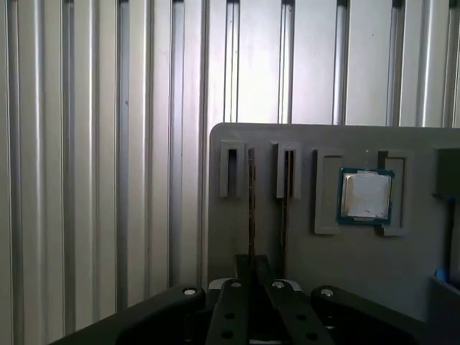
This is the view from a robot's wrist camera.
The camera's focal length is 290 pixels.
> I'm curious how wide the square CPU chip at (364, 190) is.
3.5 centimeters.
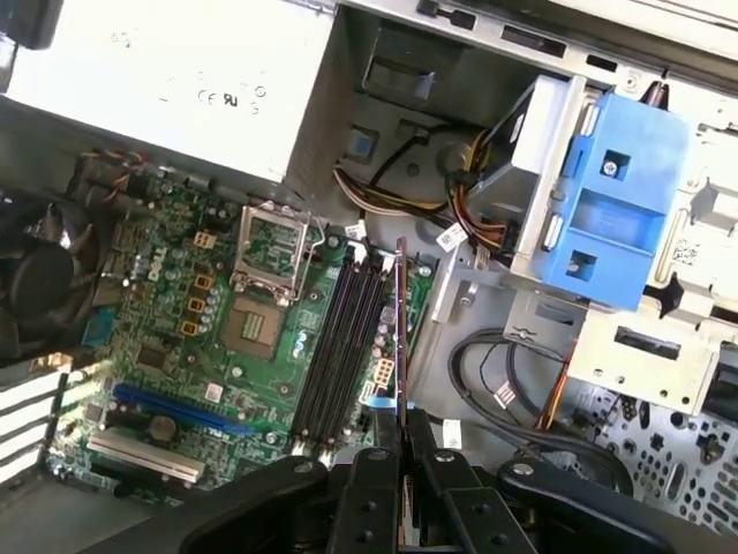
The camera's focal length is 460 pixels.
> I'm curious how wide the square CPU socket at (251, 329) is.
4.1 centimeters.
